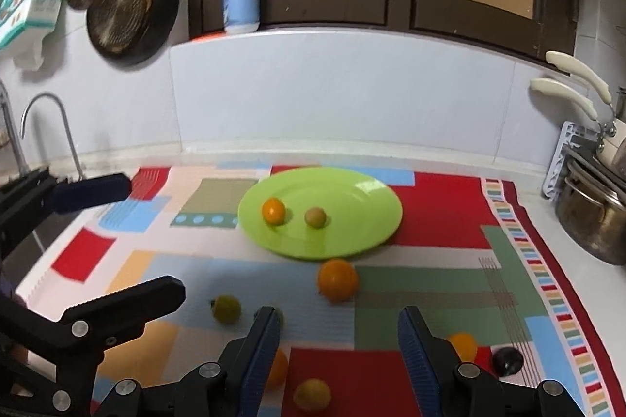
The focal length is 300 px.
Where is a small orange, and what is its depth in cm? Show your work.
Pixel: (338, 279)
Opposite edges: (337, 258), (337, 302)
Size in pixels = 302 - 258 = 44 px
Real size: about 4.1 cm
Distance = focal length * real size / size in pixels = 300 * 4.1 / 44 = 28.0 cm
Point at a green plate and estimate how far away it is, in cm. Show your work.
Pixel: (362, 208)
Opposite edges: (238, 213), (401, 213)
Size in pixels = 401 - 238 = 163 px
Real size: about 21.3 cm
Distance = focal length * real size / size in pixels = 300 * 21.3 / 163 = 39.2 cm
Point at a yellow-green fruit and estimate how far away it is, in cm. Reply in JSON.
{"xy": [225, 309], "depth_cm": 24.8}
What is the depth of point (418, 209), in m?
0.424
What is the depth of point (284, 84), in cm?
42.4
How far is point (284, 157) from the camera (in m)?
0.487
